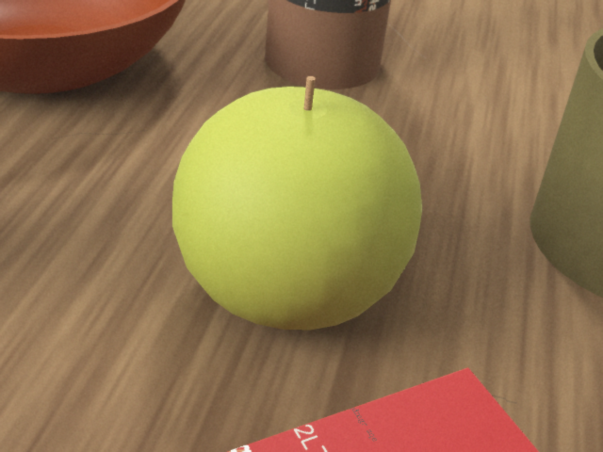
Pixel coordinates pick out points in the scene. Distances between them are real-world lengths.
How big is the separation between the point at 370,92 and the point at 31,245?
0.614ft

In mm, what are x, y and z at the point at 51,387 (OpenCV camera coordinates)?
(-75, 49, 256)

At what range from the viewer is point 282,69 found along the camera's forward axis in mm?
419

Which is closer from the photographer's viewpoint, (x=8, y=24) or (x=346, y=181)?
(x=346, y=181)

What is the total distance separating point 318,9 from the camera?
39.2 centimetres

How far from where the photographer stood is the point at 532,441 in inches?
10.10

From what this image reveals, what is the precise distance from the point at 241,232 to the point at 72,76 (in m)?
0.157

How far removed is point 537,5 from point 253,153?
34.5 cm

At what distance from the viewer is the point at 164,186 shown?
0.341 metres

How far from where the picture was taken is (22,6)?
0.439 metres

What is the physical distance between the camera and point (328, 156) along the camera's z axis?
24.1 cm

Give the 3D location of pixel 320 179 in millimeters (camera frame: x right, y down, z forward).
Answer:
(5, -13, 238)

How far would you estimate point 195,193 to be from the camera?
0.819 feet

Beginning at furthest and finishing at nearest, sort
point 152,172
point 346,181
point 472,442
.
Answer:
1. point 152,172
2. point 346,181
3. point 472,442

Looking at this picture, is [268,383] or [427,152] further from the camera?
[427,152]

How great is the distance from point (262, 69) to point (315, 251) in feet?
0.683

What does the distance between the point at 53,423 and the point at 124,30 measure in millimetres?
172

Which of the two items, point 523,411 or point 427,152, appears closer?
point 523,411

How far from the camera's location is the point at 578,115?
0.980ft

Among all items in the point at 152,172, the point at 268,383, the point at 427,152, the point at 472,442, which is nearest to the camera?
the point at 472,442

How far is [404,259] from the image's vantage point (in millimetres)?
260

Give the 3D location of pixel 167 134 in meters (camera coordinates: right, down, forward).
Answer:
(-0.059, -0.040, 0.372)

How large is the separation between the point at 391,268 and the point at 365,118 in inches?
1.82
